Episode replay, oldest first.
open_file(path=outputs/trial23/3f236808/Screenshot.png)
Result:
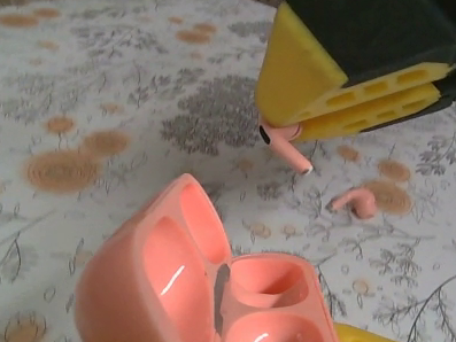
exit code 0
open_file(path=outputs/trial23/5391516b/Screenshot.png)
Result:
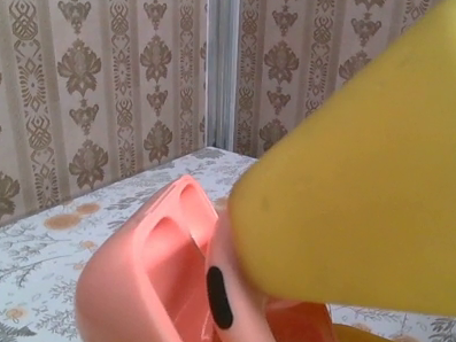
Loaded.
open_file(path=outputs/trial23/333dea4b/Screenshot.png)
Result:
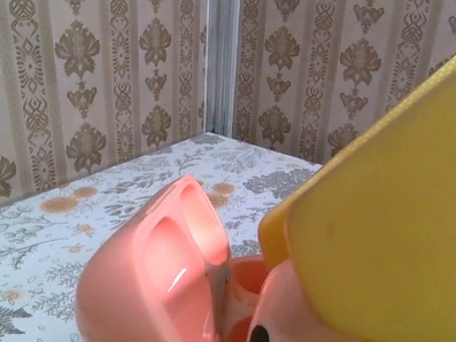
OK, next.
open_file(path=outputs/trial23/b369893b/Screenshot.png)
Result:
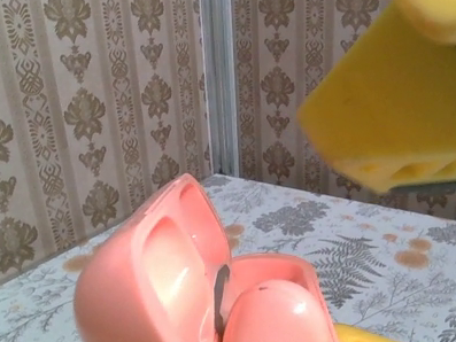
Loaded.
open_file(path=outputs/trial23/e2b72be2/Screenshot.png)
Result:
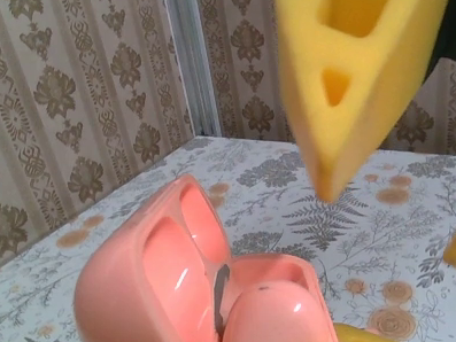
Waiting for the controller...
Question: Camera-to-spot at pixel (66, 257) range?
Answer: 55 cm.

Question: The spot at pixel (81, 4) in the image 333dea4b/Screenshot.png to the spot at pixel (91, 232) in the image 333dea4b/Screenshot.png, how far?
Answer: 30 cm.

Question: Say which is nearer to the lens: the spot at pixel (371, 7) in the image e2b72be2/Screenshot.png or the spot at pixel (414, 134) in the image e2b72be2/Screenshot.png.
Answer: The spot at pixel (371, 7) in the image e2b72be2/Screenshot.png.

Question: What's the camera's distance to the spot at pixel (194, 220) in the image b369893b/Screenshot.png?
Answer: 9 cm.

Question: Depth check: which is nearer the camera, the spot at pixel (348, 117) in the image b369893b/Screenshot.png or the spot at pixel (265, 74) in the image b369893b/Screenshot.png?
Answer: The spot at pixel (348, 117) in the image b369893b/Screenshot.png.

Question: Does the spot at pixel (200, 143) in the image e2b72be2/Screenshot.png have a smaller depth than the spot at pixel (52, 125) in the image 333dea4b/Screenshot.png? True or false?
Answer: False.

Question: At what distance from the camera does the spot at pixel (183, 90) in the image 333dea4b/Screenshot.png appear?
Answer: 80 cm.

